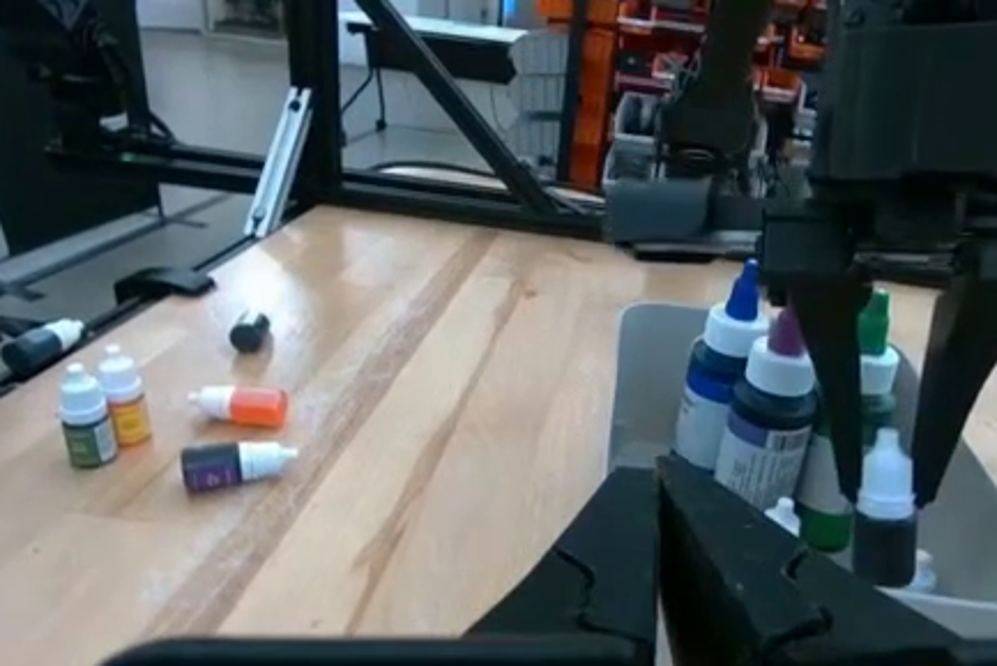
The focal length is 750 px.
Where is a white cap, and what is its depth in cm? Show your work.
Location: (84, 402)
Endpoints: (81, 365), (81, 425)
Size in the image = 425 - 365 = 60 px
Physical size ≈ 2.7 cm
Distance = focal length × physical size / size in the image = 750 × 2.7 / 60 = 33.8 cm
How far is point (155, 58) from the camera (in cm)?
390.9
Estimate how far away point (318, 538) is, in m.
0.316
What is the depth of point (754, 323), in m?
0.311
